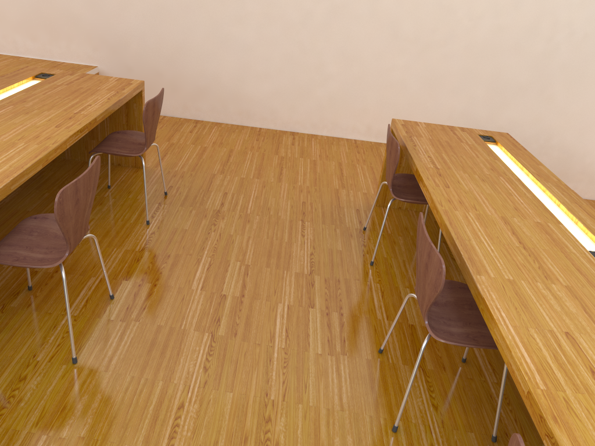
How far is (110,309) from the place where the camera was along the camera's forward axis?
7.32 feet

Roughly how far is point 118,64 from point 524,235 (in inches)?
151

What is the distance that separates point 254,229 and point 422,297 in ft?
4.75

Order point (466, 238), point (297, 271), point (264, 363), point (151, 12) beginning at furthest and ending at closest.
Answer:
point (151, 12) → point (297, 271) → point (264, 363) → point (466, 238)

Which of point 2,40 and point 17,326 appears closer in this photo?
point 17,326

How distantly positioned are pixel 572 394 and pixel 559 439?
0.17 meters

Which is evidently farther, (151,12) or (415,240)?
(151,12)

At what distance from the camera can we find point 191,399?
1844 mm

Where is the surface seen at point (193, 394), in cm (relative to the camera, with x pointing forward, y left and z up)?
(187, 38, -62)

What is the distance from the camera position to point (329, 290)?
8.40 feet

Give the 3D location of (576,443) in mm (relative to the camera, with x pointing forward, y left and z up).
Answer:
(1095, -593, -469)

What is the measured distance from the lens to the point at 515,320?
4.82 feet

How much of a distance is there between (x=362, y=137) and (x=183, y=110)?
1.67 m

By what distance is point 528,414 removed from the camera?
6.49ft

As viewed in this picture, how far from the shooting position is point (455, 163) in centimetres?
265

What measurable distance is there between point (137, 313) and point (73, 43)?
128 inches

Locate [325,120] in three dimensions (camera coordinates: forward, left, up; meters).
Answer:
(4.75, -0.25, 0.95)

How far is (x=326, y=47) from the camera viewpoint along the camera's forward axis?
4456mm

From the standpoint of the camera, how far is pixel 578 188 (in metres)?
5.01

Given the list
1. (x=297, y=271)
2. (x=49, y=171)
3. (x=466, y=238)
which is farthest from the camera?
(x=49, y=171)

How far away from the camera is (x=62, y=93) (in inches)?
115

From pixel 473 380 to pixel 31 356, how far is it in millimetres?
1731

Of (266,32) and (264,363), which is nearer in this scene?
(264,363)
